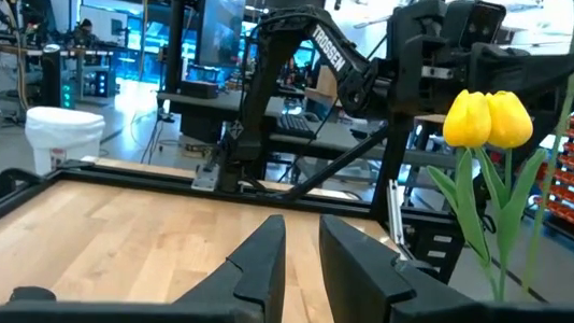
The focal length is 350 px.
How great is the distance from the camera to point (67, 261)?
481 millimetres

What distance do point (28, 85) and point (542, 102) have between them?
506.8 cm

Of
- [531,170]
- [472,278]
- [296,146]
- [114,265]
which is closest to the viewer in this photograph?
[531,170]

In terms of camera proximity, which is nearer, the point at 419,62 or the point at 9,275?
the point at 419,62

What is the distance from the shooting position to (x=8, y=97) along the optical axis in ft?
13.741

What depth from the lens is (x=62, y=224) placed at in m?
0.570

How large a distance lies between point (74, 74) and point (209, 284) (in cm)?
568.8

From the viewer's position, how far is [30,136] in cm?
218.3

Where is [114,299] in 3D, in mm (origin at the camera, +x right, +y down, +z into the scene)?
(-221, 177, 427)

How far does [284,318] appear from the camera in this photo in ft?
1.513

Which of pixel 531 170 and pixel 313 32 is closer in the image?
pixel 531 170

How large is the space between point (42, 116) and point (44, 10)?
312.6 centimetres

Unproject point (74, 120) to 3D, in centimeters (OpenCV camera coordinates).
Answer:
(-141.0, -27.5, 224.6)

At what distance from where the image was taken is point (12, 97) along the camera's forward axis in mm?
4207

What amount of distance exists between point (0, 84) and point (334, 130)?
181.38 inches

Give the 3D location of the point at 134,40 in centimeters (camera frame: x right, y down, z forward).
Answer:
(-225.8, -179.0, 511.0)

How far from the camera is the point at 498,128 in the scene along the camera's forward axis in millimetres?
282

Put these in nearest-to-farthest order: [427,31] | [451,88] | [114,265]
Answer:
[451,88]
[427,31]
[114,265]

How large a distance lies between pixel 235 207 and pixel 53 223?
356 millimetres

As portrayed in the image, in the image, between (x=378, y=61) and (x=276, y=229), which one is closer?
(x=276, y=229)

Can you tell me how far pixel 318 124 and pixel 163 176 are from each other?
0.983 m

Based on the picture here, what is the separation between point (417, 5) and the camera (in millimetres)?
425

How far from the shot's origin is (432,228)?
887 mm
